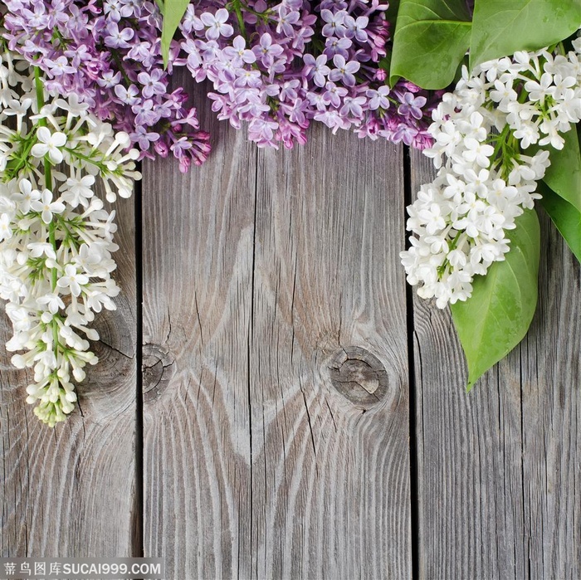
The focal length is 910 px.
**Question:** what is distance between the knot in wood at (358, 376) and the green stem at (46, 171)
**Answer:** Roughly 7.4 inches in a straight line.

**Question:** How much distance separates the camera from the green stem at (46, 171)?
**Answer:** Around 17.3 inches.

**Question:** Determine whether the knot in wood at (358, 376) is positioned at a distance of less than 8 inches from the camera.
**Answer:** no

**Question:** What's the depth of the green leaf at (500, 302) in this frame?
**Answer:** I'd estimate 17.4 inches.

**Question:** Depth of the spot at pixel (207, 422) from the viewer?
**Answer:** 18.9 inches from the camera.

